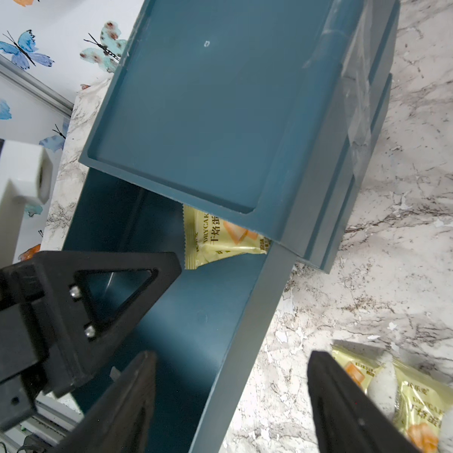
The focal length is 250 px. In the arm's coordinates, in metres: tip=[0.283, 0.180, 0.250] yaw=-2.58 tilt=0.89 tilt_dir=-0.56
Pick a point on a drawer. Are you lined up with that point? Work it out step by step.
Drawer: pixel (204, 327)
Spot straight below the gripper: (322, 332)
Error right in the image ≈ -0.067 m
Error up in the image ≈ 0.008 m
Image right, in the arm's axes = (cos(yaw), sin(yaw)) = (cos(-2.58), sin(-2.58)) = (-0.846, -0.533)
Image up, in the arm's axes = (-sin(yaw), cos(yaw)) = (0.533, -0.846)
Move = error right * image right + error up * image up = -0.067 * (-0.846, -0.533) + 0.008 * (0.533, -0.846) = (0.061, 0.029) m
New position = tip + move = (0.283, 0.180) + (0.061, 0.029) = (0.344, 0.209) m
Distance to move = sqrt(0.061^2 + 0.029^2) = 0.068 m
Lined up (within 0.02 m)? 0.068 >= 0.02, so no
